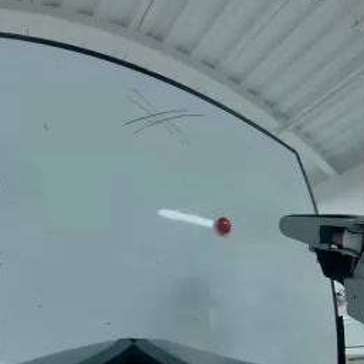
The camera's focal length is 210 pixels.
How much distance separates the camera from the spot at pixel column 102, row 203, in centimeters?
~27 centimeters
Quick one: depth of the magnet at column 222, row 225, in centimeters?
~37 centimeters
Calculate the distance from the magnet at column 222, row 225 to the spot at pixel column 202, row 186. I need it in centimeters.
~8 centimeters
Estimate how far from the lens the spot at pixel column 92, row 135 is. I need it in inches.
~13 inches
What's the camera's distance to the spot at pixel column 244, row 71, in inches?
~79 inches
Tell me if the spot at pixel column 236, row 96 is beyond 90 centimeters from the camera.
yes
